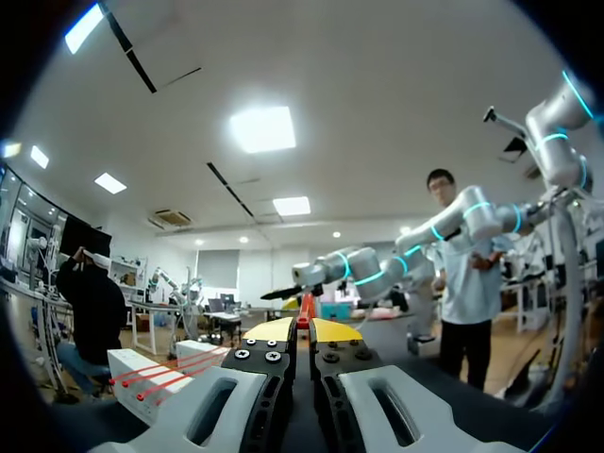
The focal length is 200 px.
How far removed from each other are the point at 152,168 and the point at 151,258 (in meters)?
3.095

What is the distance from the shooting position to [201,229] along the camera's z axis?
4.342 m

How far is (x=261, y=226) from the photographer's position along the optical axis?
426.7 cm

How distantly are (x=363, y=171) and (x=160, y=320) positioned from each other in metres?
5.853

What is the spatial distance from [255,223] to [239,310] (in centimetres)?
200.9

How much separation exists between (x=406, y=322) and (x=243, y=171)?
2.654 m

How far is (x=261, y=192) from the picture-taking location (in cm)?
313.7

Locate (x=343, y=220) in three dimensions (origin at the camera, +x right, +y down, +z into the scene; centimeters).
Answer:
(79.7, -27.6, 418.4)

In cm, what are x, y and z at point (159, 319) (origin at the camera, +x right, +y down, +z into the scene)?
(-391.3, 228.8, 387.9)

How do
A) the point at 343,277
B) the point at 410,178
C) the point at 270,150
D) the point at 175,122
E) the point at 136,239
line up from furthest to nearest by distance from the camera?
1. the point at 136,239
2. the point at 410,178
3. the point at 270,150
4. the point at 175,122
5. the point at 343,277

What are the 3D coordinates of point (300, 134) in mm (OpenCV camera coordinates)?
(-63, -1081, 1997)

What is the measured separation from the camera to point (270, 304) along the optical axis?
4.964 meters

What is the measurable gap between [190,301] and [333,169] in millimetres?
2893

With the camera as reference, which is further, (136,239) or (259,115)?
(136,239)

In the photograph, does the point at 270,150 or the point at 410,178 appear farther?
the point at 410,178

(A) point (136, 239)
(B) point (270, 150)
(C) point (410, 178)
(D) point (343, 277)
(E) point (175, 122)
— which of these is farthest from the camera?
(A) point (136, 239)

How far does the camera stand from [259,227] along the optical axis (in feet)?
14.036

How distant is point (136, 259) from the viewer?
350.8cm

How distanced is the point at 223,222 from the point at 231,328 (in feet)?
7.412

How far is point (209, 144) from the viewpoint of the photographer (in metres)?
1.969

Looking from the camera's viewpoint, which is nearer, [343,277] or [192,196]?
[343,277]

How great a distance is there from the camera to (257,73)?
48.45 inches

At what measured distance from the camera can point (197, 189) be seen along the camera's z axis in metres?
2.808
